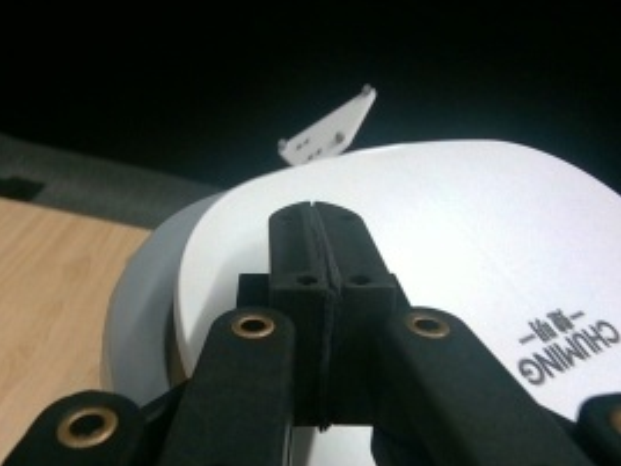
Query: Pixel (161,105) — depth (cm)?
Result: 128.4
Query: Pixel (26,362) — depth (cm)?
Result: 38.1
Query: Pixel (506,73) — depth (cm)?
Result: 111.0
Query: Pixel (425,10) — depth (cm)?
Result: 105.7
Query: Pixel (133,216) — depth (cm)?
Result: 131.3
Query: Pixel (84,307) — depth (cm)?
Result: 43.9
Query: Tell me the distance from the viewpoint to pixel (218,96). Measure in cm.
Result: 124.3
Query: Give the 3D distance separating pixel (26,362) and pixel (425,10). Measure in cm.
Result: 99.3
